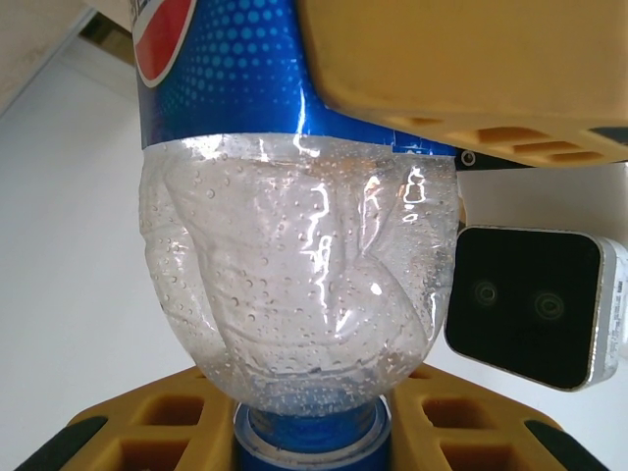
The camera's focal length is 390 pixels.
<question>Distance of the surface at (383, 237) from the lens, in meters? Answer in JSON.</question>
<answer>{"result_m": 0.061}</answer>
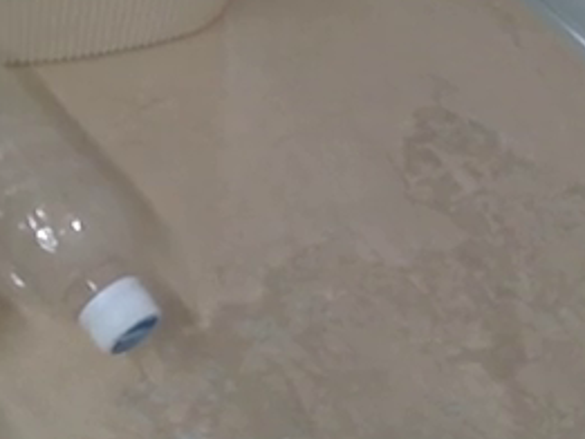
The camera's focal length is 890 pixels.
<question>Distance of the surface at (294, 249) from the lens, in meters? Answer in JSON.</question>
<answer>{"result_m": 0.471}</answer>
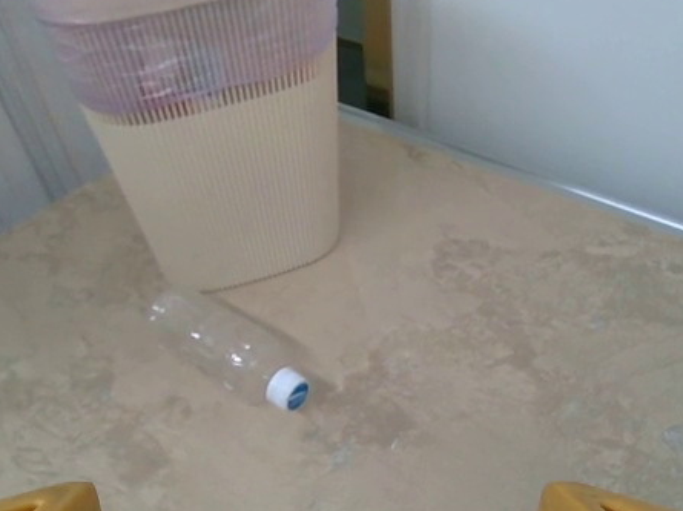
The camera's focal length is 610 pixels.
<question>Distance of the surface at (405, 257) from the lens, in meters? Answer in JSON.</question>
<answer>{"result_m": 0.631}</answer>
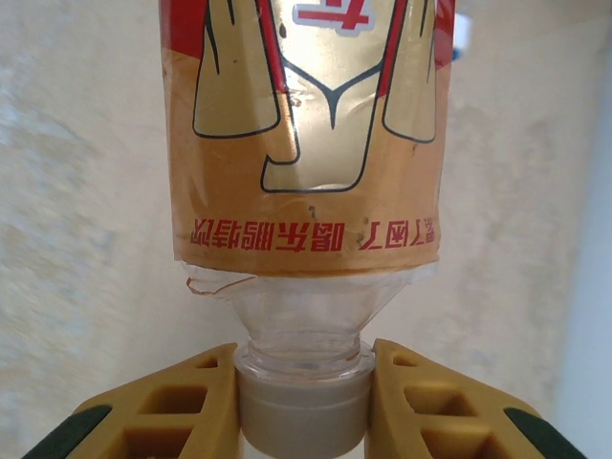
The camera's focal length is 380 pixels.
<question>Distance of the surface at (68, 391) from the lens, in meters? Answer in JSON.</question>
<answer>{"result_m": 0.168}</answer>
